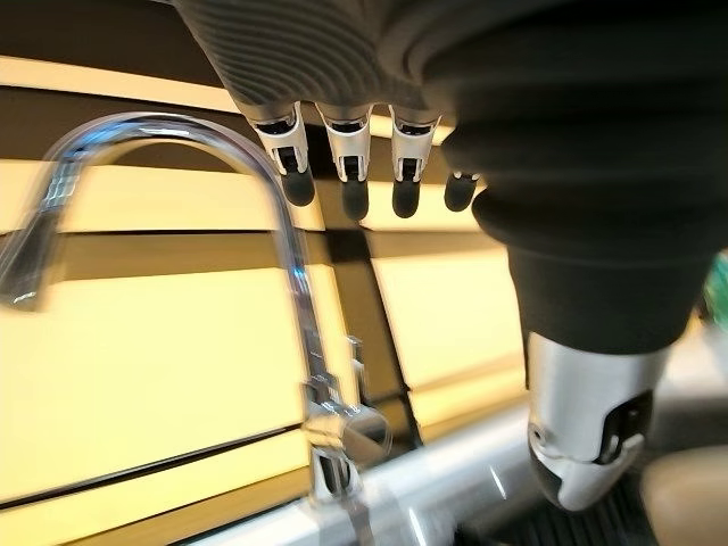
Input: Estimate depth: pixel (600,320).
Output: 2.8in
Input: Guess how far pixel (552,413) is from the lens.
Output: 3.6in
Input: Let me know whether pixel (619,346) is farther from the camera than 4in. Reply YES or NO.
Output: NO
